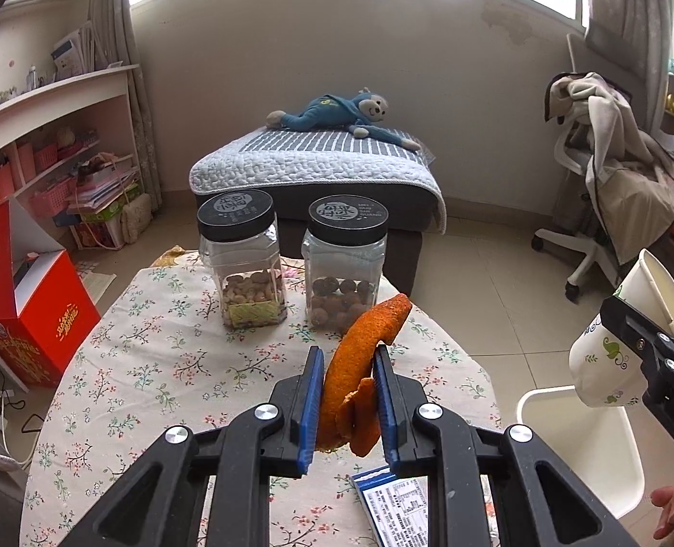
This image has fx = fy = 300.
> Who is nearer to the camera, the spot at (478, 292) or the spot at (179, 180)?
The spot at (478, 292).
> Estimate, in the real 3D scene, the distance from the spot at (422, 284) to the spot at (179, 180). [meters] Roughly is fine.
1.15 m.
> Does the camera see the spot at (277, 169) at a greater distance than the spot at (422, 284)?
No.
